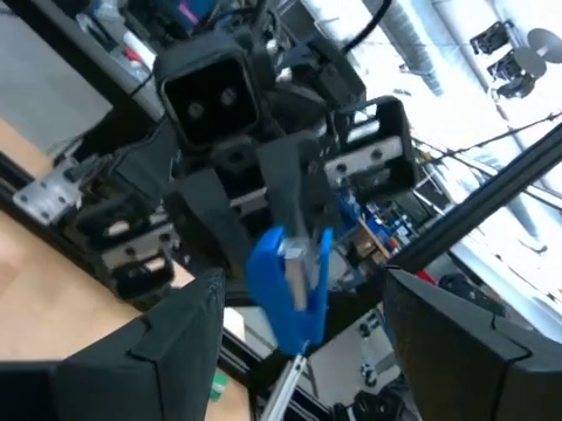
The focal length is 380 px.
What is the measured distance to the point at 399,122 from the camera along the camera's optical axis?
0.667 ft

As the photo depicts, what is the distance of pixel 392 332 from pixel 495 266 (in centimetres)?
520.0

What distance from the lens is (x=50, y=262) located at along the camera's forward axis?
1.477 feet

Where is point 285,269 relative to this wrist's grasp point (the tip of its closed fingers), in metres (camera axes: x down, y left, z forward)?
(-0.002, 0.005, 0.008)

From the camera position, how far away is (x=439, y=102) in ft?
13.248

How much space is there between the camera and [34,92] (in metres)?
2.525

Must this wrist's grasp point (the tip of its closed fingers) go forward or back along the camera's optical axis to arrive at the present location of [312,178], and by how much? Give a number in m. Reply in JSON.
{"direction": "forward", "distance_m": 0.076}

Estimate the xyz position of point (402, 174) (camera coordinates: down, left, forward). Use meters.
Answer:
(-0.020, -0.069, 0.221)

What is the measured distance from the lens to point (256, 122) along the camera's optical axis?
21.3 centimetres

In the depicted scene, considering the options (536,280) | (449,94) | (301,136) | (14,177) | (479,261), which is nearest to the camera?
(301,136)

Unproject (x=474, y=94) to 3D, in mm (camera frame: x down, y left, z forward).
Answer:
(-1160, -1926, 3841)

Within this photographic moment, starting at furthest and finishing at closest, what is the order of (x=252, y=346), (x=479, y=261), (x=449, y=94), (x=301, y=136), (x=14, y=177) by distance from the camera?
(x=479, y=261), (x=449, y=94), (x=252, y=346), (x=14, y=177), (x=301, y=136)

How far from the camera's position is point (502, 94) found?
3.515m

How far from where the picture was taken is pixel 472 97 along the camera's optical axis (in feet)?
12.680

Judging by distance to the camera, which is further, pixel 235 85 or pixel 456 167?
pixel 456 167

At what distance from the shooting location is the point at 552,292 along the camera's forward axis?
4.256 meters

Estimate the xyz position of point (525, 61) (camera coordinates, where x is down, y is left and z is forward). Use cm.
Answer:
(-85.1, -139.0, 220.7)

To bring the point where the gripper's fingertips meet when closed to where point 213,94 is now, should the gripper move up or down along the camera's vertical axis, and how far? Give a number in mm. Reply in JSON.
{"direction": "up", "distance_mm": 81}

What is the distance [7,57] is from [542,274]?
5.384m

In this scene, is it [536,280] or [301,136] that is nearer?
[301,136]

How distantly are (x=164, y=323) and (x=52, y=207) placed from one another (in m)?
0.500

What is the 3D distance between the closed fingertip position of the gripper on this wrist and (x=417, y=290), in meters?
0.033

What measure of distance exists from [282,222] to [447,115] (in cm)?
441.5

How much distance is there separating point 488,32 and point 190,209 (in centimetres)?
399.6

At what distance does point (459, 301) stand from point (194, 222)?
4.98 inches

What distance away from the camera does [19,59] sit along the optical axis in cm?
266.6

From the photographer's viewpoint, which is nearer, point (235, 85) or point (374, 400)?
point (235, 85)
